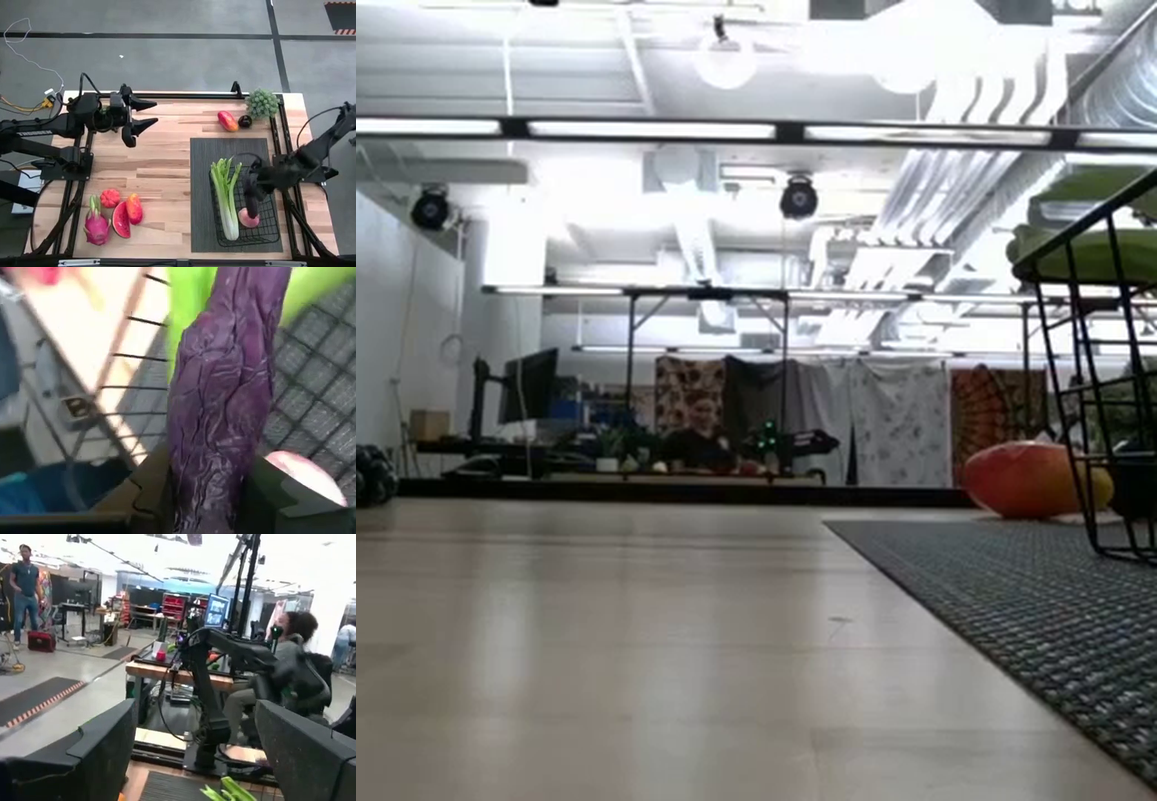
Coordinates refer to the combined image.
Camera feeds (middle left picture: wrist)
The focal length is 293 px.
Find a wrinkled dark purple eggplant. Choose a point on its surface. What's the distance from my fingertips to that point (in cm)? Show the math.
Where the fingertips would meet: at (201, 451), depth ≈ 10.9 cm
Wrinkled dark purple eggplant: at (226, 394), depth ≈ 7.2 cm
Forward = object depth - fingertip depth = 7.2 - 10.9 = -3.7 cm
Right of the fingertips ≈ 0.2 cm
Down from the fingertips ≈ -2.0 cm
Total distance = √(forward² + right² + down²) = √((-3.7)² + 0.2² + (-2.0)²) = 4.2 cm
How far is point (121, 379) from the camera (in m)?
0.40
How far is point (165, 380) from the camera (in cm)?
34.4
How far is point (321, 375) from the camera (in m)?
0.23
